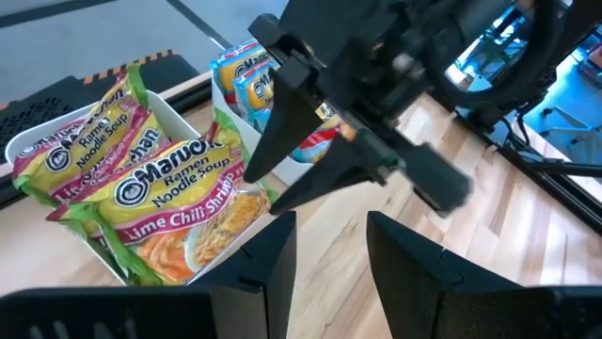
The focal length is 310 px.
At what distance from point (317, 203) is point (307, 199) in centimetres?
22.9

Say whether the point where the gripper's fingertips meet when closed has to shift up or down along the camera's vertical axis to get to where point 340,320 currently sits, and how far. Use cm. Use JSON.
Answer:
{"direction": "down", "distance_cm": 15.4}

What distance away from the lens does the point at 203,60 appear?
1.673 meters

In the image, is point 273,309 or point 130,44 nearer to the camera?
point 273,309

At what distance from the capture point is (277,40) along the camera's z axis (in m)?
0.201

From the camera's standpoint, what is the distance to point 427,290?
0.064 m

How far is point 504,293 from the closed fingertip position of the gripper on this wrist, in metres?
0.069

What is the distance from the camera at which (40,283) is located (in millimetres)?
277

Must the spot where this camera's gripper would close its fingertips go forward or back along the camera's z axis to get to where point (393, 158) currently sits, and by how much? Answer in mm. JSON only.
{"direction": "forward", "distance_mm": 57}

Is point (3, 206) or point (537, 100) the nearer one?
point (3, 206)

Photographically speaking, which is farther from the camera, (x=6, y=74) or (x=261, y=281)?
(x=6, y=74)

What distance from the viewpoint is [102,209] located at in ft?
0.749

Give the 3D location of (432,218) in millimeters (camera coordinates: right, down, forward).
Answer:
(208, 75, 492)

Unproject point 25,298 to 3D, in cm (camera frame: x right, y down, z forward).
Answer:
(-3.2, 1.5, 3.5)

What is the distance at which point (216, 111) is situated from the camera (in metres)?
0.264

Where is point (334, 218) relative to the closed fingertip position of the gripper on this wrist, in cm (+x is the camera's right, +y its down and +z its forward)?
(3.2, 4.6, 31.7)

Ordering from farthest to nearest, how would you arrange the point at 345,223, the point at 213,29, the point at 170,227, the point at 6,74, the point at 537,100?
the point at 213,29 → the point at 6,74 → the point at 537,100 → the point at 345,223 → the point at 170,227

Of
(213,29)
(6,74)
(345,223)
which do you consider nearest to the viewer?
(345,223)

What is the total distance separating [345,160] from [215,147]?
121 millimetres

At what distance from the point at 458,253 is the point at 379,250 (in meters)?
0.452

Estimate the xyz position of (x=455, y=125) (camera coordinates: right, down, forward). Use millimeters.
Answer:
(330, -102, 658)

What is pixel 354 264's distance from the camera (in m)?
0.400

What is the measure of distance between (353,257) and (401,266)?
1.125ft

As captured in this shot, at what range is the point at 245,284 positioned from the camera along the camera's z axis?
2.29 inches

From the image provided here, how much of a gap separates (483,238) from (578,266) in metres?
0.221

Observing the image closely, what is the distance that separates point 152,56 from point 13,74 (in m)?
0.555

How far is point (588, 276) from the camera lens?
550 millimetres
